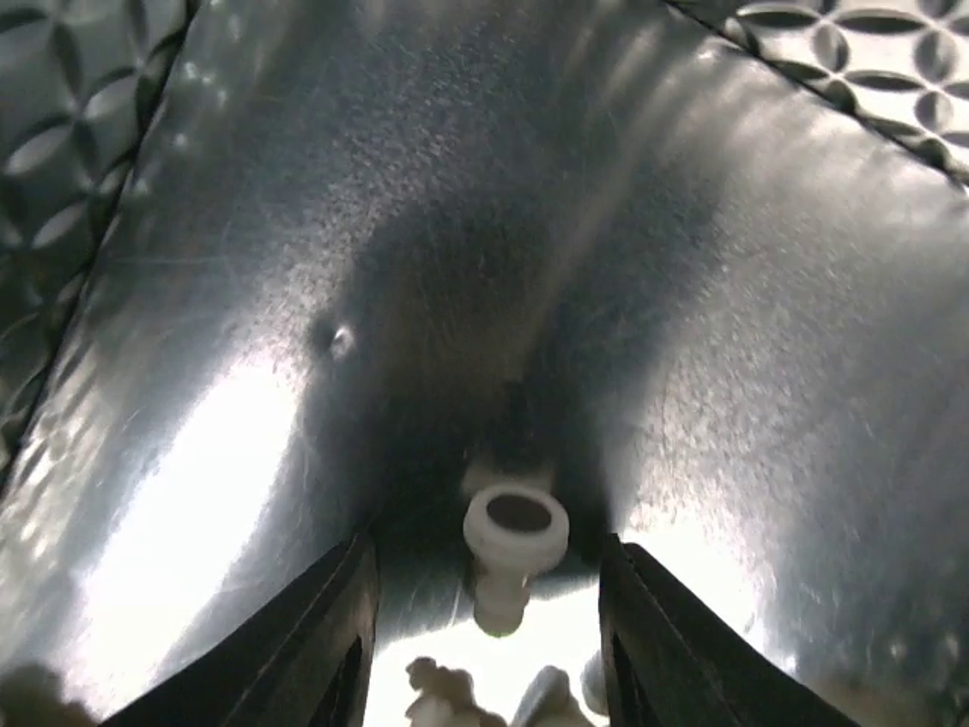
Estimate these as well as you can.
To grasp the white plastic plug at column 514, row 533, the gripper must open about 1.4 centimetres.
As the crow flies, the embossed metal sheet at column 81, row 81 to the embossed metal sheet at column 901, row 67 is 10.5 centimetres.
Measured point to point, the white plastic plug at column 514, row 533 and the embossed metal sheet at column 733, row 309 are 5.1 centimetres apart.
